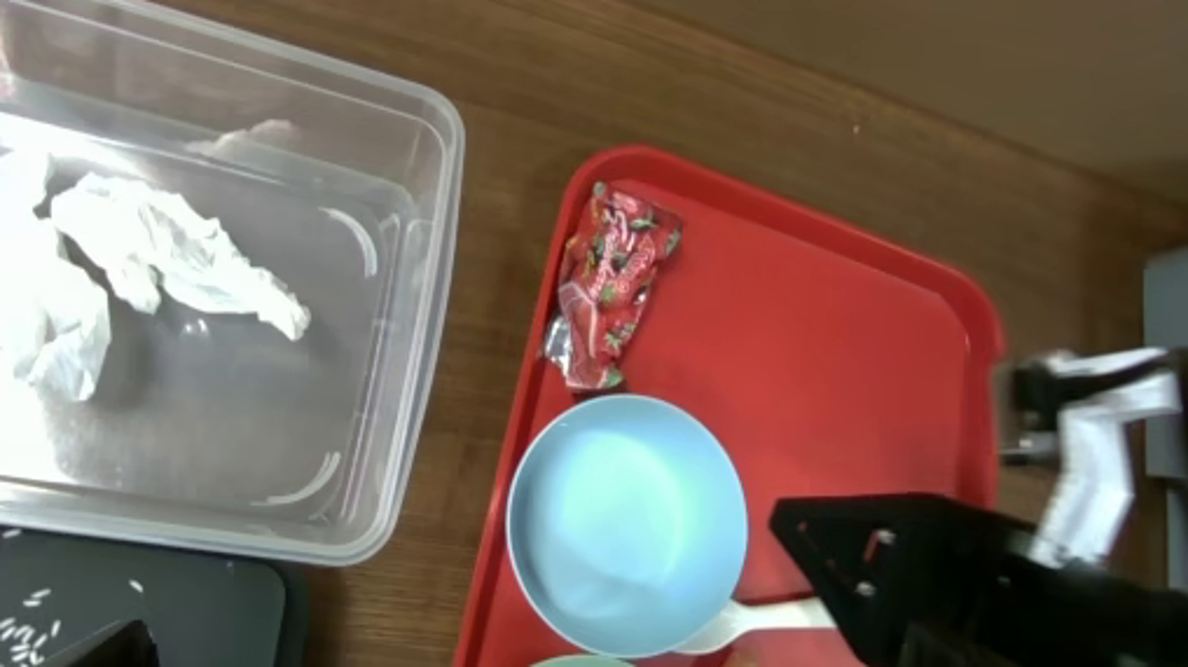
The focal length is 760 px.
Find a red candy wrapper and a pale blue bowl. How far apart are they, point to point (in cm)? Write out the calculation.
Red candy wrapper: pixel (630, 235), depth: about 40.8 cm
Pale blue bowl: pixel (623, 504), depth: about 39.5 cm
Difference across the image: about 14.2 cm
Depth difference = 40.8 - 39.5 = 1.3 cm
Distance = sqrt(difference across the image^2 + depth difference^2) = sqrt(14.2^2 + 1.3^2) = 14.3 cm
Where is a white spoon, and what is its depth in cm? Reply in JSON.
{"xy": [800, 614], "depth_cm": 40.6}
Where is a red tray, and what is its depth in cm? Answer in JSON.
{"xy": [817, 340], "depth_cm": 45.1}
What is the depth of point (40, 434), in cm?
32.4
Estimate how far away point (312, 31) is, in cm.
39.3
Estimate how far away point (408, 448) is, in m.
0.274
